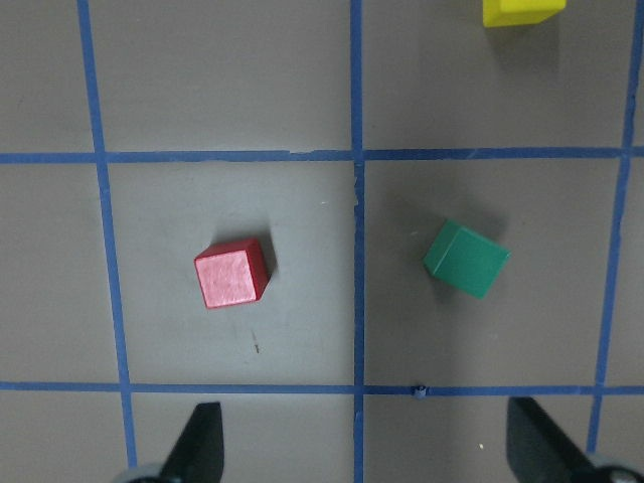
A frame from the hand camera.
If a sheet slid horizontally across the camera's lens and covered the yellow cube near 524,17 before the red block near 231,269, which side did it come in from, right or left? Right
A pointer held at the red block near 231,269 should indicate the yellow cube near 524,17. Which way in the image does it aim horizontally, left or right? Right
